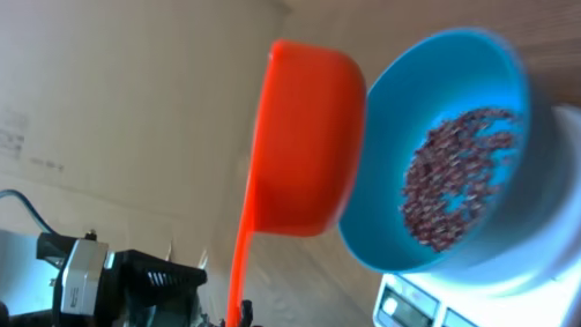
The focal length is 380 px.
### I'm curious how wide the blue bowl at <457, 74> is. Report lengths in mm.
161 mm wide.

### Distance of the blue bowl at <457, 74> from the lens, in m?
Around 0.271 m.

